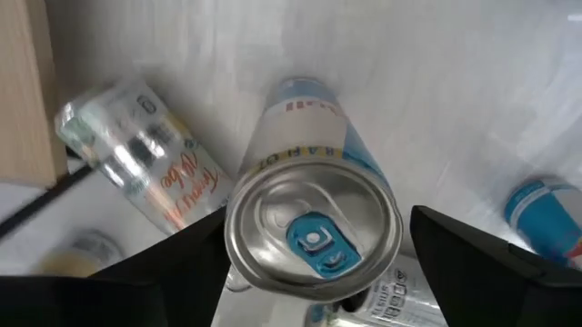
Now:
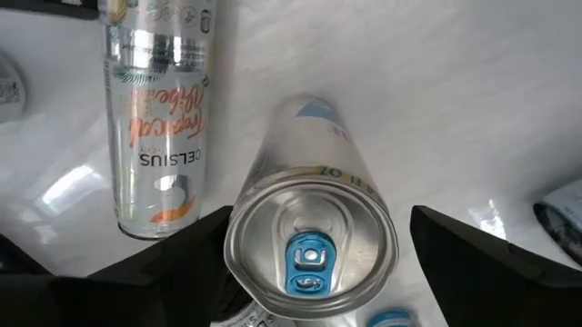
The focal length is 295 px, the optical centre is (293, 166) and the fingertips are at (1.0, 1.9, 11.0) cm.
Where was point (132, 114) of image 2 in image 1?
[161, 209]
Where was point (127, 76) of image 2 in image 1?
[135, 187]
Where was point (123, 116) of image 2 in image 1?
[157, 214]
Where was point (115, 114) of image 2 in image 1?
[152, 217]
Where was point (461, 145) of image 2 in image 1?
out of view
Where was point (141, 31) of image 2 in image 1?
[117, 148]
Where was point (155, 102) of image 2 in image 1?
[166, 189]
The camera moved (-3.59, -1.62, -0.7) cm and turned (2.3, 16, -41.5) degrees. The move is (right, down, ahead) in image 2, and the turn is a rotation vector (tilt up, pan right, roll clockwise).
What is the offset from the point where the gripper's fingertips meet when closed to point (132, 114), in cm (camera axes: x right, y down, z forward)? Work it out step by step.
Same point in image 1: (161, 209)
Lens distortion: small
Without the rotation = (161, 209) rotated by (-2.3, -16, 41.5) degrees = (53, 79)
Parallax in x = 53 - 132 = -79 px
Pixels from centre = 53 - 293 = -240 px
Depth = (focal length × move right - pixels from centre × move ahead) / parallax = (295 × (-3.59) - (-240) × (-0.7)) / (-79) = (-1059.05 - 168) / (-79) = -1227.05 / (-79) = 15.5 cm
Right of the camera = (x - centre x) × depth / focal length = (132 - 293) × 15.5 / 295 = -8.5 cm
Down from the camera = (y - centre y) × depth / focal length = (114 - 166) × 15.5 / 295 = -2.7 cm
From the fingertips = (right, down, depth) - fingertips = (-8.5, -2.7, 15.5) - (1.0, 1.9, 11.0) = (-9.5, -4.6, 4.5) cm
Would closing now pinch that exact spot? no
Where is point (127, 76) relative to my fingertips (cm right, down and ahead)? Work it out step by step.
Same point in image 1: (135, 187)
Lens distortion: small
Without the rotation = (135, 187) rotated by (-2.3, -16, 41.5) degrees = (45, 38)
Parallax in x = 45 - 127 = -82 px
Pixels from centre = 45 - 293 = -248 px
Depth = (focal length × move right - pixels from centre × move ahead) / parallax = (295 × (-3.59) - (-248) × (-0.7)) / (-82) = (-1059.05 - 173.6) / (-82) = -1232.65 / (-82) = 15.0 cm
Right of the camera = (x - centre x) × depth / focal length = (127 - 293) × 15.0 / 295 = -8.4 cm
Down from the camera = (y - centre y) × depth / focal length = (76 - 166) × 15.0 / 295 = -4.6 cm
From the fingertips = (right, down, depth) - fingertips = (-8.4, -4.6, 15.0) - (1.0, 1.9, 11.0) = (-9.4, -6.5, 4.0) cm
Would closing now pinch that exact spot? no
